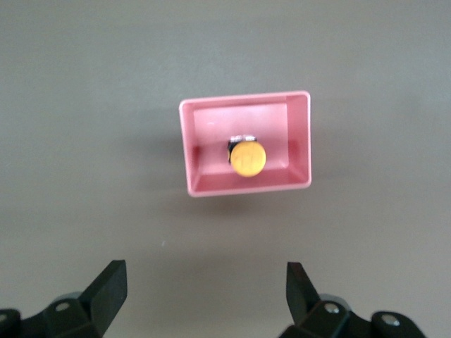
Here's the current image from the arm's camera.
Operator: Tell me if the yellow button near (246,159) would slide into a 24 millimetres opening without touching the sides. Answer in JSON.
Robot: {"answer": false}
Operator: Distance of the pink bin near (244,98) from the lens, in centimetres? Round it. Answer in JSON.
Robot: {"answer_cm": 30}
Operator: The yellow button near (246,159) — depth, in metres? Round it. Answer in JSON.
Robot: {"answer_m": 0.30}
